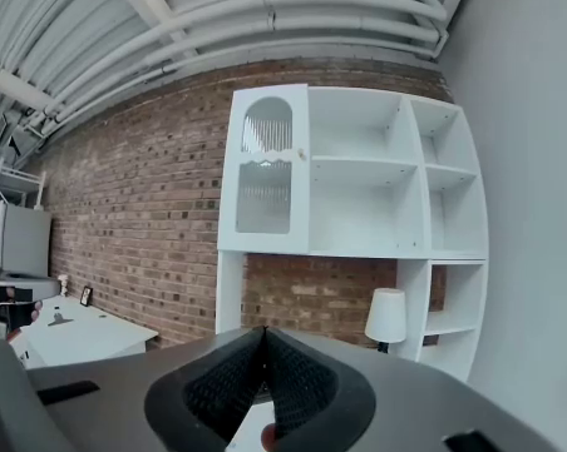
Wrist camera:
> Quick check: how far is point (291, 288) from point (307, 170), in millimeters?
549 millimeters
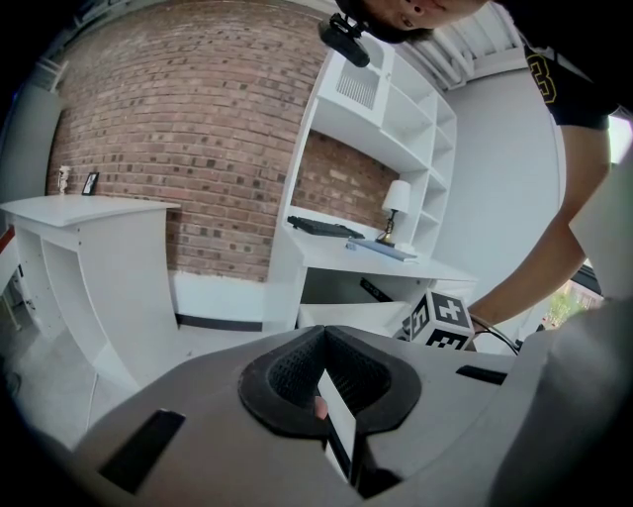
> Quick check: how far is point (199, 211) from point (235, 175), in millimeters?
269 millimeters
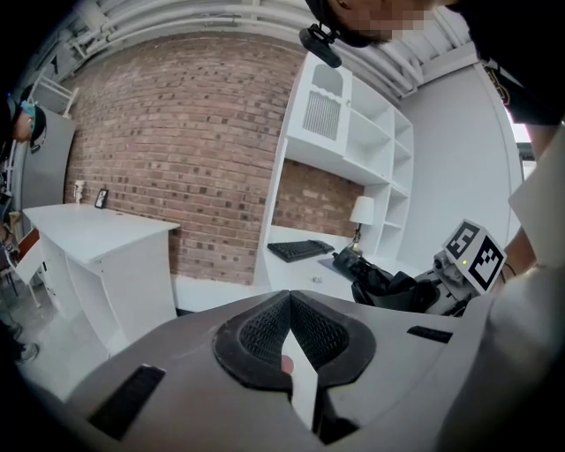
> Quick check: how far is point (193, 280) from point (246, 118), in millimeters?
1171 millimeters
